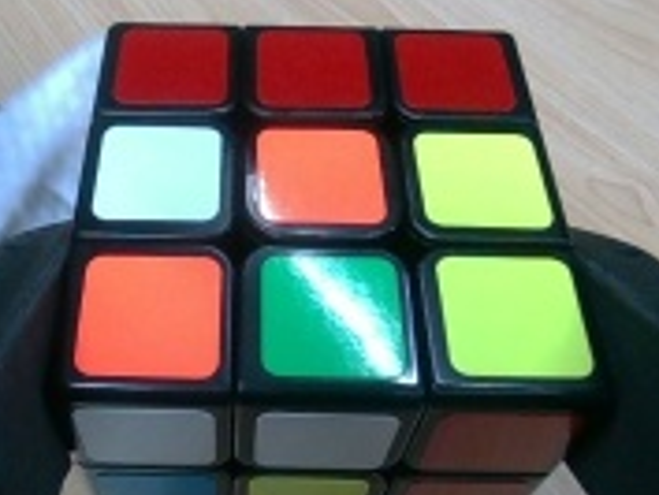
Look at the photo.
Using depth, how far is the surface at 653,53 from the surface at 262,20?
13.2 centimetres

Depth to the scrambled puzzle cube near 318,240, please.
8.7 centimetres

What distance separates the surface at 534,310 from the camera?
8.6 centimetres

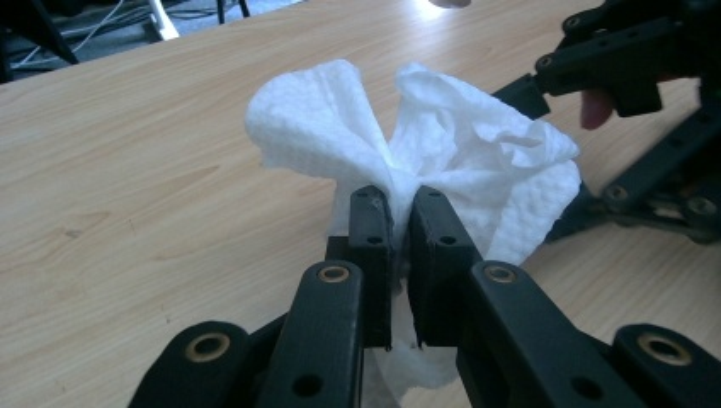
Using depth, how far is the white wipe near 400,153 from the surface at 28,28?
171.1 centimetres

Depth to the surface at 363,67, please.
33.0 centimetres

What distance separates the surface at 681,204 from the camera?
11.5 centimetres

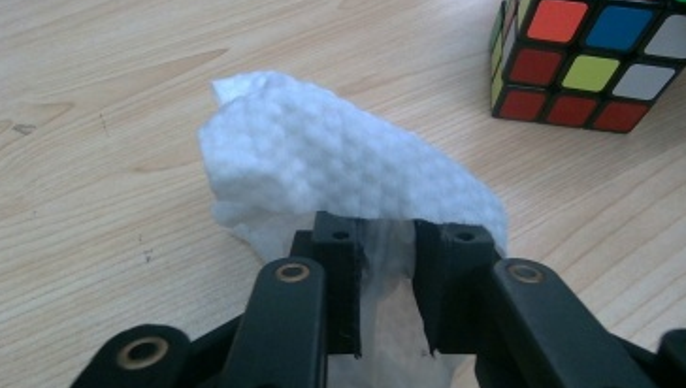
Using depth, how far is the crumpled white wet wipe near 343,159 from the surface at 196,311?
7.9 centimetres

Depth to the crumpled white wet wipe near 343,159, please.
8.6 centimetres

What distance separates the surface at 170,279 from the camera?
13.6 centimetres

